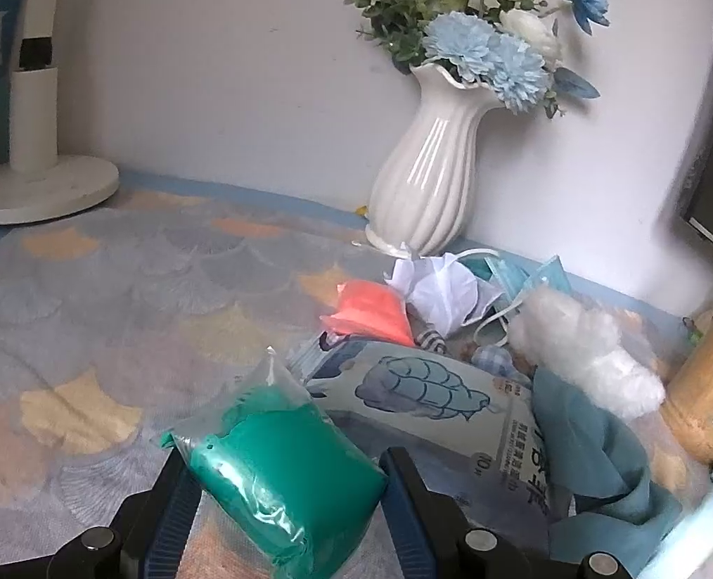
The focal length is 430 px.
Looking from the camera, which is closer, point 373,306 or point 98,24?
point 373,306

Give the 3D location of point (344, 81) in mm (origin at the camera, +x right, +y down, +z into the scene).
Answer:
(-5, -206, 394)

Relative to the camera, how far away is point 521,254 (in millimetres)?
532

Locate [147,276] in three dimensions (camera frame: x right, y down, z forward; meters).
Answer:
(-0.125, -0.011, 0.240)

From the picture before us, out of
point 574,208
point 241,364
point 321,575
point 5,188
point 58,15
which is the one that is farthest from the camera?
point 574,208

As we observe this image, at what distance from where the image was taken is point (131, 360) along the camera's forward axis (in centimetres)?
18.1

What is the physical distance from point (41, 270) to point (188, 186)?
0.654 ft

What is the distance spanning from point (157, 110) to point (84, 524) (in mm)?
387

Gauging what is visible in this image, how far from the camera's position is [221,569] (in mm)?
116

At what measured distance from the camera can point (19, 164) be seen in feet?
0.98

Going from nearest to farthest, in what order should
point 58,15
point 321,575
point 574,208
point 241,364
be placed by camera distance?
1. point 321,575
2. point 241,364
3. point 58,15
4. point 574,208

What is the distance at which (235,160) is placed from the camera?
1.369 feet

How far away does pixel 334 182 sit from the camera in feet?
1.46

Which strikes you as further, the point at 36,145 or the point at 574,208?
the point at 574,208

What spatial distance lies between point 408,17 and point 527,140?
211 mm

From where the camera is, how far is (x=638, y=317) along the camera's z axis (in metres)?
0.52

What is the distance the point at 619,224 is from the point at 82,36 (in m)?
0.69

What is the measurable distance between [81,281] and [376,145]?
0.32m

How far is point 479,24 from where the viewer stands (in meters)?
0.27

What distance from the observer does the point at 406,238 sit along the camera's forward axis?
0.36 metres

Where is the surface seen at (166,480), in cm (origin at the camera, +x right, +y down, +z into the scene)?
(-4.1, 4.2, 8.2)

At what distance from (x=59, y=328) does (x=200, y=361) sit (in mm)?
77

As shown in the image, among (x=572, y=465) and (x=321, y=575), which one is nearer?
(x=321, y=575)
